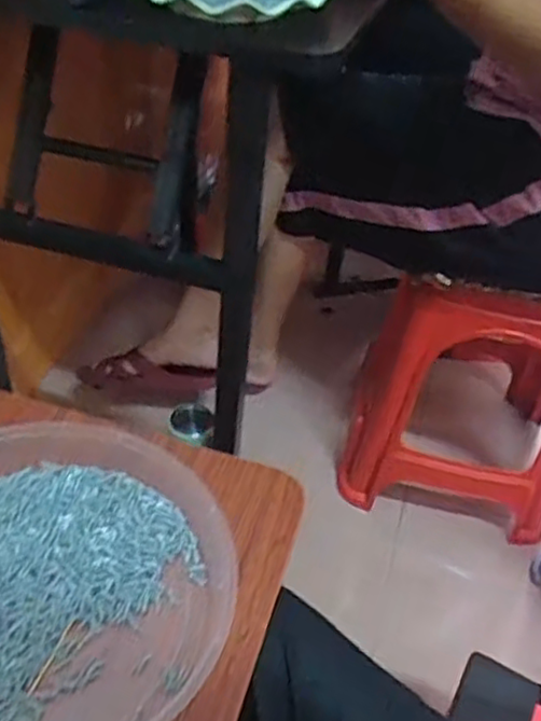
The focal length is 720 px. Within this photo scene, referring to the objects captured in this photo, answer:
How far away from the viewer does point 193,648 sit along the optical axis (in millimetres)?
415

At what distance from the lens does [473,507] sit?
1.177m

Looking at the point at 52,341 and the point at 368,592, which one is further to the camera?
the point at 52,341

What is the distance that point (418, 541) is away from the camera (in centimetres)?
115.7

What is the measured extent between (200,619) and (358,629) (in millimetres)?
754

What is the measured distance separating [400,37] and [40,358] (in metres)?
0.796

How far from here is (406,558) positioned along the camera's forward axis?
1151 millimetres

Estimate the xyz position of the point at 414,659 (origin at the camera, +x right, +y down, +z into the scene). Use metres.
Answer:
(0.220, 0.458, 1.091)

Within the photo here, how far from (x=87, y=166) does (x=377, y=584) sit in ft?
2.508

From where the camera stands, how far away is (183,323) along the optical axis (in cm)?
120.7

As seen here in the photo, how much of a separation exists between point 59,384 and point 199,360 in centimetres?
29.2

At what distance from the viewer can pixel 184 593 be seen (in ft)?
1.443

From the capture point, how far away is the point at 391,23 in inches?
34.41

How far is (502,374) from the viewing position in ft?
4.515

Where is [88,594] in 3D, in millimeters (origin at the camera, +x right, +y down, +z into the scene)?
(-111, 143, 430)

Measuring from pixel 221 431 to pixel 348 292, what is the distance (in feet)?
2.622

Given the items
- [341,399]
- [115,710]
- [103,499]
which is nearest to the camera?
[115,710]

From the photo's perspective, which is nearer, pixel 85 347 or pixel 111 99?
pixel 111 99

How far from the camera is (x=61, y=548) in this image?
0.447 m

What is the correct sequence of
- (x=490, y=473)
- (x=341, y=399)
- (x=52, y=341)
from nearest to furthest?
(x=490, y=473) < (x=52, y=341) < (x=341, y=399)

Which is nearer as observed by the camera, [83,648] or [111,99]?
[83,648]

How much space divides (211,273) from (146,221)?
9.1cm

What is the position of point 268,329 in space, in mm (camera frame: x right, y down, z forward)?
(-3, -55, 1296)
